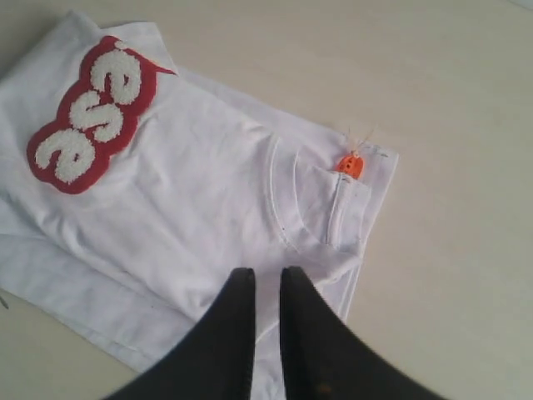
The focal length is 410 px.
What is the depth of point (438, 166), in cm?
35.9
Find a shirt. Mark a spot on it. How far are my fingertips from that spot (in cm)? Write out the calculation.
Where the fingertips would meet: pixel (270, 299), depth ~ 12.0 cm
Shirt: pixel (209, 192), depth ~ 32.0 cm
Forward = object depth - fingertip depth = 32.0 - 12.0 = 20.0 cm
Right of the fingertips ~ -4.5 cm
Down from the fingertips ~ -2.8 cm
Distance = sqrt(forward**2 + right**2 + down**2) = sqrt(20.0**2 + (-4.5)**2 + (-2.8)**2) = 20.7 cm
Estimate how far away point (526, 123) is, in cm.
37.8
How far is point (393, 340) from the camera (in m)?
0.303
